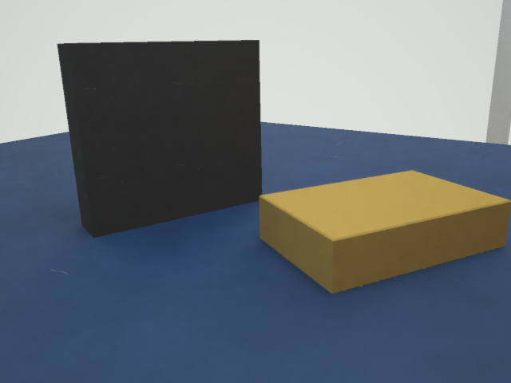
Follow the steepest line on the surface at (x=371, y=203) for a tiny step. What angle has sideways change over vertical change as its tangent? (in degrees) about 90°
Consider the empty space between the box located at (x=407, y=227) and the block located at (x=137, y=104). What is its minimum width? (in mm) about 63 mm
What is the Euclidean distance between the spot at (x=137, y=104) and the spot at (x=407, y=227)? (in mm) about 175 mm
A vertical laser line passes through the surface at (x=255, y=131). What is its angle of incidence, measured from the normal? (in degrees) about 90°
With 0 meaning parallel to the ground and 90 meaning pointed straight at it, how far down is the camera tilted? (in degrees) about 17°
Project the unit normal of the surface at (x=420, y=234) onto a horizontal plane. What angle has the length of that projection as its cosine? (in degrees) about 0°
